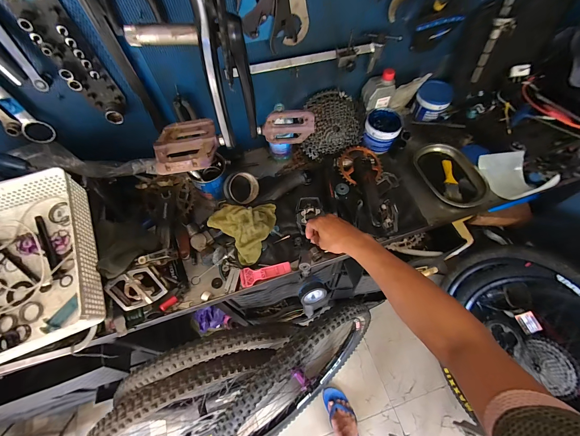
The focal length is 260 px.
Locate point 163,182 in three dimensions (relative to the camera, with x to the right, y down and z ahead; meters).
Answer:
(-0.344, -0.096, 0.720)

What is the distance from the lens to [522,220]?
109.2 centimetres

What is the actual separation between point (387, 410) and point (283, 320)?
2.359ft

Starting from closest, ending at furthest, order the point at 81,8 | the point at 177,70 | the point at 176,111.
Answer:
the point at 81,8 < the point at 177,70 < the point at 176,111

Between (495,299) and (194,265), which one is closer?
(194,265)

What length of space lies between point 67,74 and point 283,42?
16.69 inches

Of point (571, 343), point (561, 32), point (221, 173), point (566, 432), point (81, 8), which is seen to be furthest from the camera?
point (571, 343)

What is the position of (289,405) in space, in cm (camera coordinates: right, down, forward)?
(-0.1, 75.9, 107.1)

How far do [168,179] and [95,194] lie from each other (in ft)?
0.57

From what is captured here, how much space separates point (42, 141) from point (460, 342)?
83.9 centimetres

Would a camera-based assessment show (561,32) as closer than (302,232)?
No

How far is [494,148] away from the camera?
2.476ft

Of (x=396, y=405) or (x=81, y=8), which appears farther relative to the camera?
(x=396, y=405)

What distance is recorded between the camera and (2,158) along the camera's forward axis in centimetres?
50.6

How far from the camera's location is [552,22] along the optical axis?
30.10 inches

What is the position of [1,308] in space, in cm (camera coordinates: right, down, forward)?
(-54.2, 17.0, 49.6)

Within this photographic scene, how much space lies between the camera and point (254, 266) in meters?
0.64

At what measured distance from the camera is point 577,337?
921 millimetres

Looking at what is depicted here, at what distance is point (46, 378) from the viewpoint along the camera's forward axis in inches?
29.10

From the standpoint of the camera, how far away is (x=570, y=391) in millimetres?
828

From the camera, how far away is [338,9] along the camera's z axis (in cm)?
58.3

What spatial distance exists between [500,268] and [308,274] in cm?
91.8

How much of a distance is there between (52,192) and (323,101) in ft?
2.21
